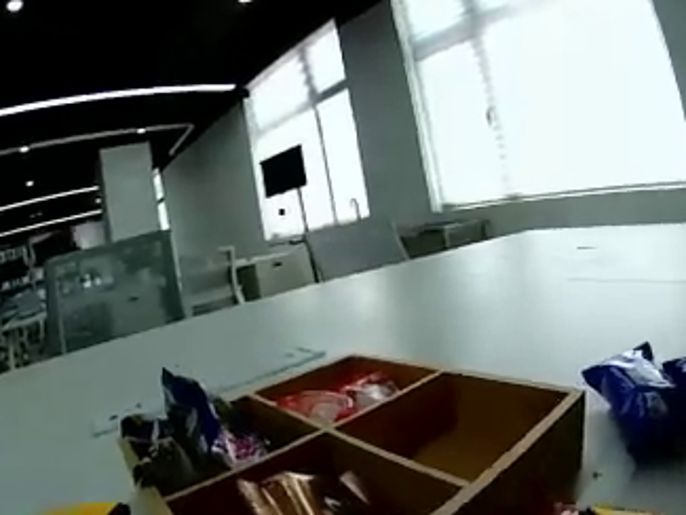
Prompt: Which one is more distant from the lens: the spot at pixel (486, 3) or the spot at pixel (423, 68)?
Response: The more distant is the spot at pixel (423, 68).

Prompt: How far into the scene is the spot at pixel (657, 3), counting from the camera?
Response: Roughly 1.53 m from the viewpoint.

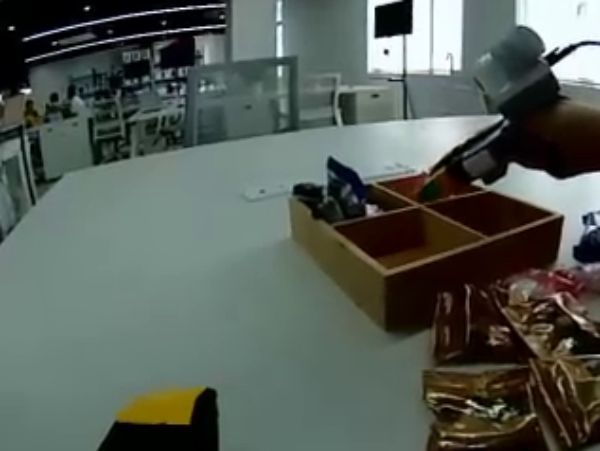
Prompt: Which one is more distant from the lens: the spot at pixel (137, 165) or the spot at pixel (379, 404)?
Response: The more distant is the spot at pixel (137, 165).

Prompt: How far into the scene is the spot at pixel (250, 55), counting from the camera?
Response: Roughly 5.36 m from the viewpoint.

